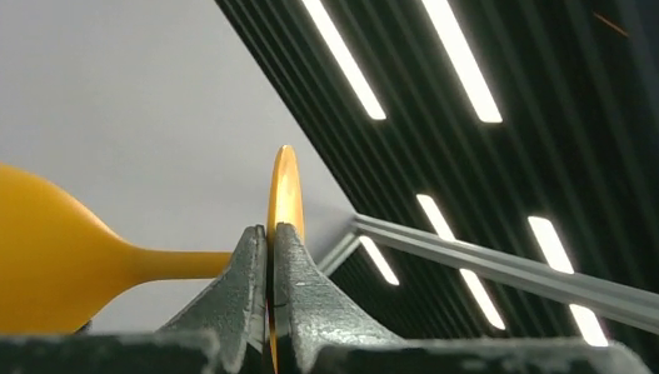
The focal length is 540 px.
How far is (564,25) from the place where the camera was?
5.881 feet

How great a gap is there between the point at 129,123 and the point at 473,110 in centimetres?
180.0

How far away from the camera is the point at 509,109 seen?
2204mm

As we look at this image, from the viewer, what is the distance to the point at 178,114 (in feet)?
2.742

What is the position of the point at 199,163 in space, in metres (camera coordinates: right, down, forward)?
(-0.213, -0.039, 0.866)

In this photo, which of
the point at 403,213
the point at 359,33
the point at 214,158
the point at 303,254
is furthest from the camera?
the point at 403,213

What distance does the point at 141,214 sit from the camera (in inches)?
32.44

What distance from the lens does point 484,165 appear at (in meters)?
2.539

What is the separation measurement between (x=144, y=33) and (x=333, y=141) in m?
2.614

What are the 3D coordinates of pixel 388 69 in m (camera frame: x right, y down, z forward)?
(0.273, -0.560, 2.583)

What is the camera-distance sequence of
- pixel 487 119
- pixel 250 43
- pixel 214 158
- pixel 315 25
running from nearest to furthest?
1. pixel 214 158
2. pixel 487 119
3. pixel 315 25
4. pixel 250 43

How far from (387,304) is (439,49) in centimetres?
259.3

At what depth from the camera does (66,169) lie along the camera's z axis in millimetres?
754

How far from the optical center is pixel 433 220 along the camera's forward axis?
315.5cm

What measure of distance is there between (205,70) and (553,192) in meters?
1.876

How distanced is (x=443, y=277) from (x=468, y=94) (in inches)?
65.46

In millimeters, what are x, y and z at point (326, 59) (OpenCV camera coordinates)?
(-19, -684, 2882)

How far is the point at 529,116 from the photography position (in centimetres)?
215.7

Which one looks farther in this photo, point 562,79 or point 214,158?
point 562,79

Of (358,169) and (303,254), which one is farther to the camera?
(358,169)

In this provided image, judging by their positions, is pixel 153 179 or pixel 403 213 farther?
pixel 403 213

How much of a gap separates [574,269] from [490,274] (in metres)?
2.022

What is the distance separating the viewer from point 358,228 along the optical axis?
102.8 cm
